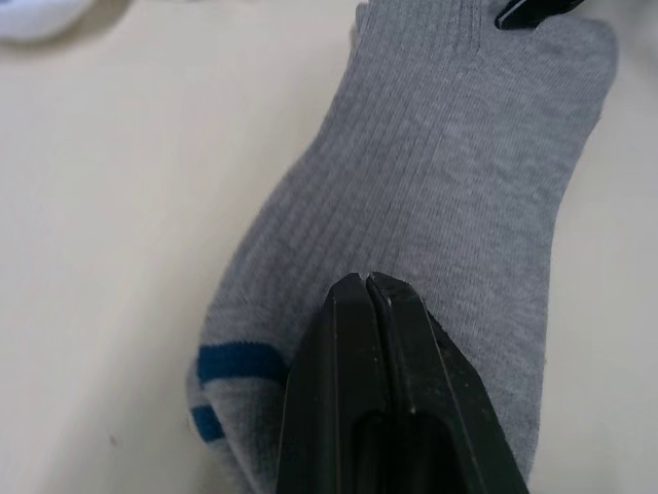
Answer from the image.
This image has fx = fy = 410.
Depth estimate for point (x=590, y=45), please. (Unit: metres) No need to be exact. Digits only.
0.14
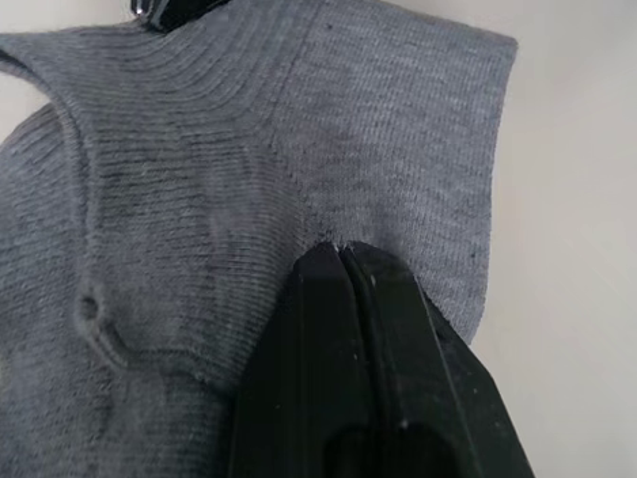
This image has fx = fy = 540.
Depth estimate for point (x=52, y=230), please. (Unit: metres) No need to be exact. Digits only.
0.07
